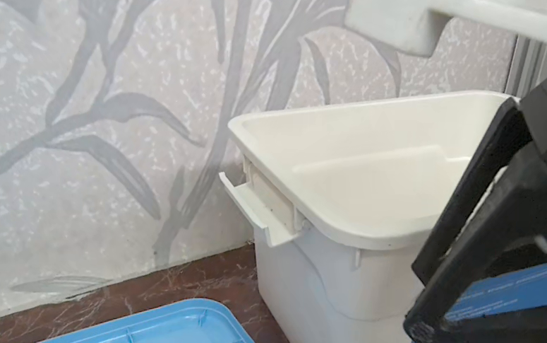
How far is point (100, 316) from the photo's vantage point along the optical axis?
0.462 m

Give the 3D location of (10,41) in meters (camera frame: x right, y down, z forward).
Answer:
(-0.232, -0.102, 0.448)

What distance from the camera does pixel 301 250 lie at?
350 mm

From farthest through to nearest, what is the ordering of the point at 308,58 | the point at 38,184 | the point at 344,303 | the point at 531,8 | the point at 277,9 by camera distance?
the point at 308,58
the point at 277,9
the point at 38,184
the point at 344,303
the point at 531,8

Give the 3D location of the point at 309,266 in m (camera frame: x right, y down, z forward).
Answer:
(0.026, 0.067, 0.340)

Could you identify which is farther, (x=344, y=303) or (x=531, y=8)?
(x=344, y=303)

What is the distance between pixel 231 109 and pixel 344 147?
151mm

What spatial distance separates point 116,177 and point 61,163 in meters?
0.058

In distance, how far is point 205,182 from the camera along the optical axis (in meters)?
0.585

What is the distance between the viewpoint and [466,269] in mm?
155

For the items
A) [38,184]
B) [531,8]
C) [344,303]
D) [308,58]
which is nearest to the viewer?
[531,8]

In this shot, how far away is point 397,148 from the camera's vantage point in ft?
1.750

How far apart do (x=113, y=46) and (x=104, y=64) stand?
1.9 centimetres

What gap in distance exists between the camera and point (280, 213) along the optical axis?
345mm

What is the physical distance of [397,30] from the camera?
0.154m

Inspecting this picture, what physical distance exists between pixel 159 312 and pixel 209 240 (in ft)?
0.557

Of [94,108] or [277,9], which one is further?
[277,9]

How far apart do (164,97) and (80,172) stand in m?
0.116

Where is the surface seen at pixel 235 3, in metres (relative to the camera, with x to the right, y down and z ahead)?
(-0.040, -0.162, 0.547)

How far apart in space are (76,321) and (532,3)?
0.450 metres

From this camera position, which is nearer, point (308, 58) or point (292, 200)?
point (292, 200)

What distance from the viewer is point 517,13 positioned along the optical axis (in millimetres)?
140

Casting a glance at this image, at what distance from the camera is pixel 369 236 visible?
0.261 meters
